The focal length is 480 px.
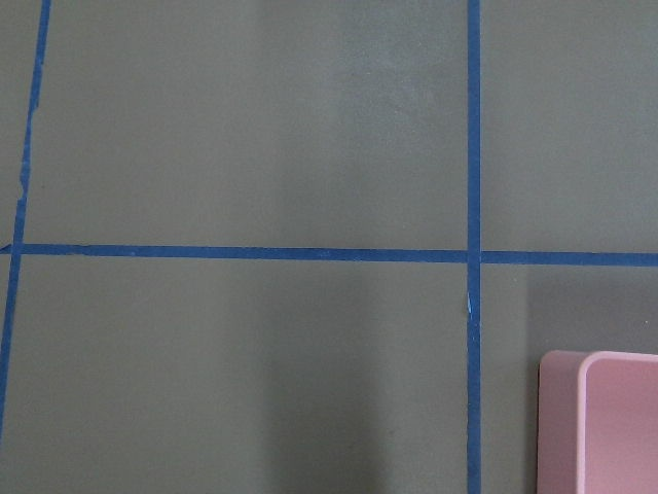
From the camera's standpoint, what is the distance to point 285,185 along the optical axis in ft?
1.329

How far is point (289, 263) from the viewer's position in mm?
397

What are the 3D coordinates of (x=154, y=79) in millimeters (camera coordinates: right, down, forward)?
(-159, -150, 431)

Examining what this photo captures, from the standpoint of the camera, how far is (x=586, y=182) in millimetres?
375

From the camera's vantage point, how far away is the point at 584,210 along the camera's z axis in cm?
37.3

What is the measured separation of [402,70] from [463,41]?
0.056 m

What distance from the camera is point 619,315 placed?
1.184 ft

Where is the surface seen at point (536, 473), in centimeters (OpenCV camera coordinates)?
(15.4, 17.1, 35.5)

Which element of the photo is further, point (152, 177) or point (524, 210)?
point (152, 177)

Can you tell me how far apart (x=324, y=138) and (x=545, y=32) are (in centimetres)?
20.2

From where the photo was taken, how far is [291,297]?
0.394m

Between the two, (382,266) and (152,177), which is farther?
(152,177)

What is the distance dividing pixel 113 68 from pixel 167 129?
8.1 centimetres

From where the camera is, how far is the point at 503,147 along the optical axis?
0.386 m

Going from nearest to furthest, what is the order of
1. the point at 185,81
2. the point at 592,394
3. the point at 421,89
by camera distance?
1. the point at 592,394
2. the point at 421,89
3. the point at 185,81

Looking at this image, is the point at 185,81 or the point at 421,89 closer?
the point at 421,89

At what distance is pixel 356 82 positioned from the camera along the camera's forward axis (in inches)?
16.04

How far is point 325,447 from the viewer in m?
0.377

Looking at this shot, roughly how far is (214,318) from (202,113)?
0.180 meters

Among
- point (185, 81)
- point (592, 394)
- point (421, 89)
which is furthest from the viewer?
point (185, 81)

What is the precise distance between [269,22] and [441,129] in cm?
18.1

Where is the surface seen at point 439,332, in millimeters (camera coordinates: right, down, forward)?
(86, 69, 376)

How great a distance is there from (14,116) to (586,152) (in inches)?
19.96
